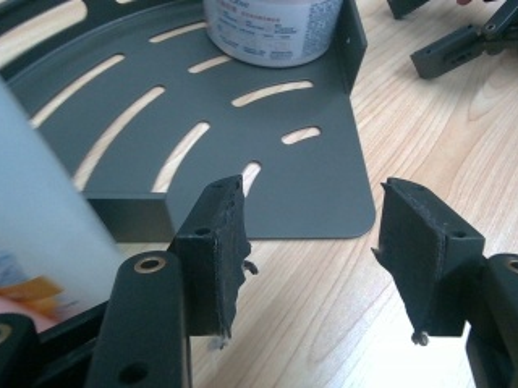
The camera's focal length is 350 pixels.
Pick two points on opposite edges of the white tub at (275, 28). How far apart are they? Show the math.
True span ≈ 8.2 cm
Opposite edges: (208, 33), (332, 33)
Span in pixels = 332 − 208 = 124 px
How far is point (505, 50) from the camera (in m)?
0.282
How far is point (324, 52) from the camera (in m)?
0.248
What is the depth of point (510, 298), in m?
0.060
